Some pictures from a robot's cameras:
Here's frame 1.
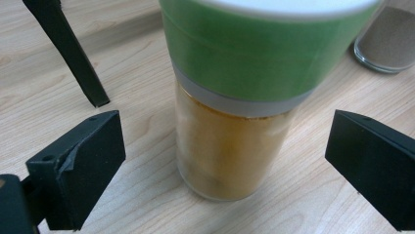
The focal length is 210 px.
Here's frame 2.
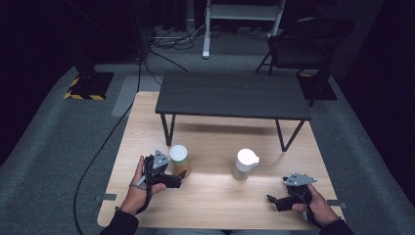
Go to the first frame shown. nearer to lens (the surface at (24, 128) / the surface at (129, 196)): the surface at (129, 196)
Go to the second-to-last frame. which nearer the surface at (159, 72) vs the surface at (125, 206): the surface at (125, 206)
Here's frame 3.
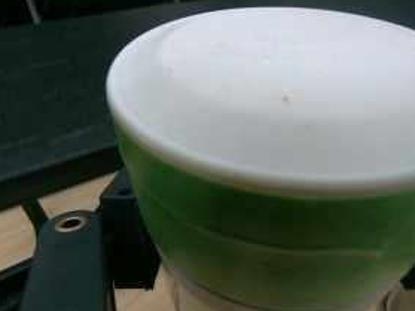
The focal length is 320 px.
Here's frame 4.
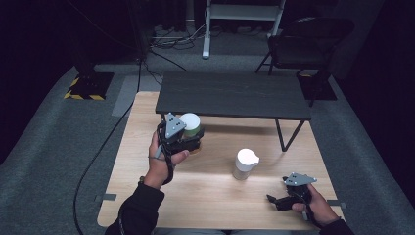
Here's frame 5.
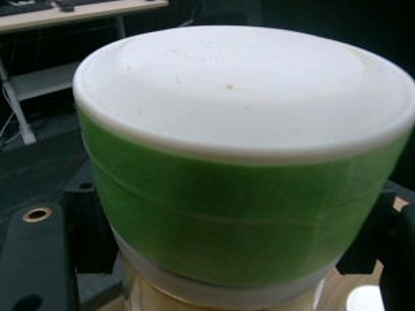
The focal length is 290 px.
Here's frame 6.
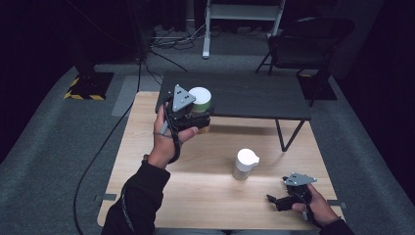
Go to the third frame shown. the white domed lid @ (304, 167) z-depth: 4.7 centimetres
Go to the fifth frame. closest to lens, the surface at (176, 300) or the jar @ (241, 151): the jar @ (241, 151)
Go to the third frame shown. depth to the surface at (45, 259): 6.8 centimetres
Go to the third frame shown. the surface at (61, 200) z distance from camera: 36.2 centimetres
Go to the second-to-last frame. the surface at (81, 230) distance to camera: 7.9 centimetres
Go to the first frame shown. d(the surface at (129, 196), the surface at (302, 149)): 12.8 centimetres
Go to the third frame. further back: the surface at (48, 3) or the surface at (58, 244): the surface at (48, 3)
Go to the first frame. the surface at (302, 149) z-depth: 16.0 centimetres
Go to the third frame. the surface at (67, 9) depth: 180.7 centimetres
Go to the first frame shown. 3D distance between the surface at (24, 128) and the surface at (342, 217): 23.5 centimetres
